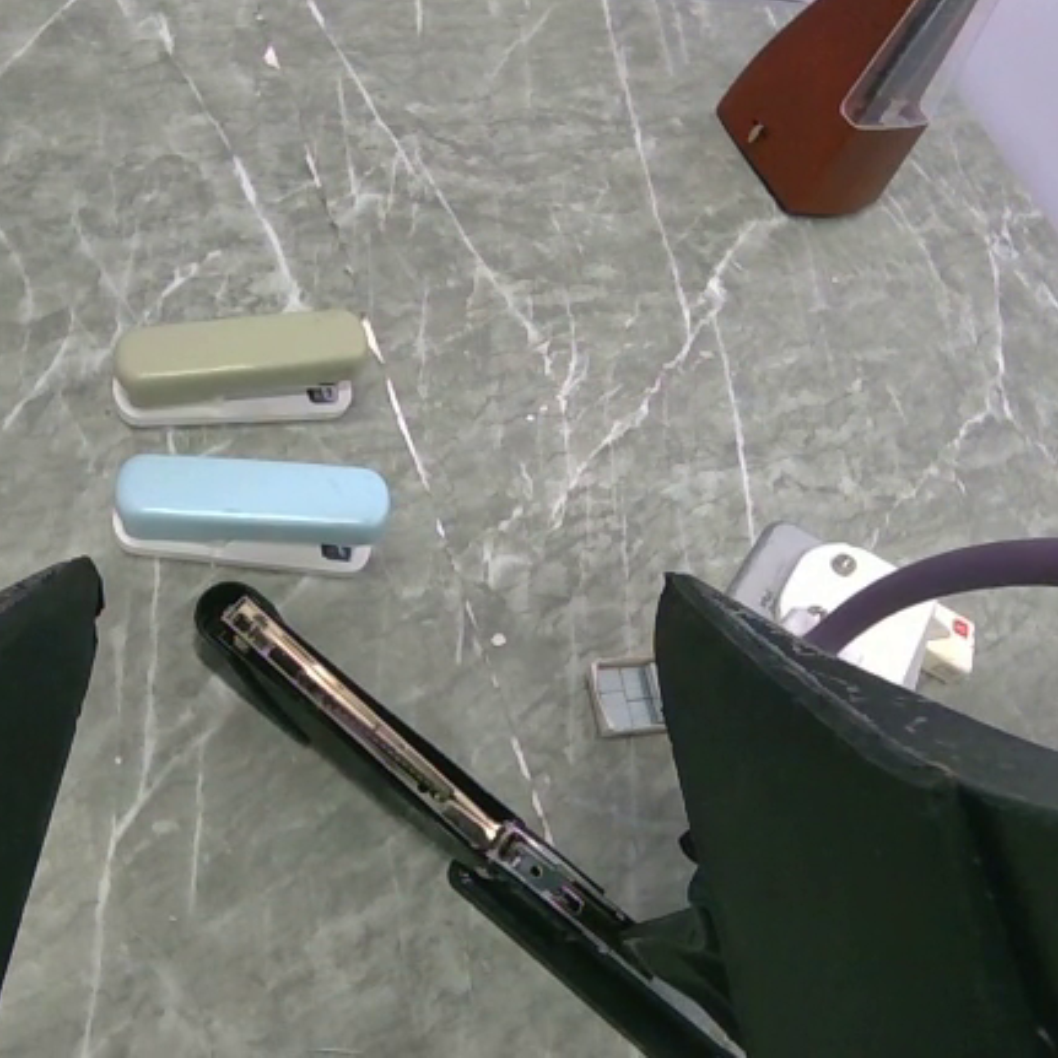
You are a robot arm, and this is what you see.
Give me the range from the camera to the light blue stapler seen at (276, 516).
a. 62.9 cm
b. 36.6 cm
b.

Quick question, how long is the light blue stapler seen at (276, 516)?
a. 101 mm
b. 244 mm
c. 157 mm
a.

